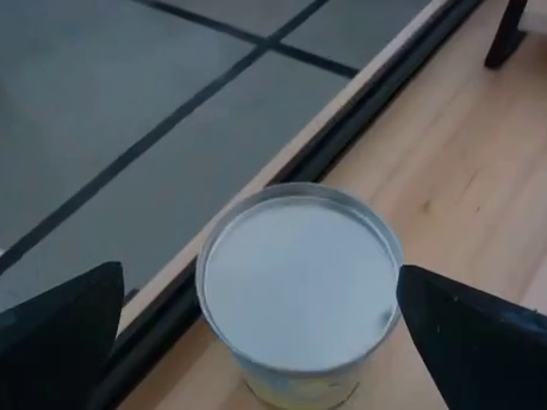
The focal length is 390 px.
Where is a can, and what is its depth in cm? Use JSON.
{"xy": [299, 262], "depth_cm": 12.3}
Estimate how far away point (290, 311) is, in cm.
11.4
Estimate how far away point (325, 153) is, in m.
0.25
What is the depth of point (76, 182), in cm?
151.9
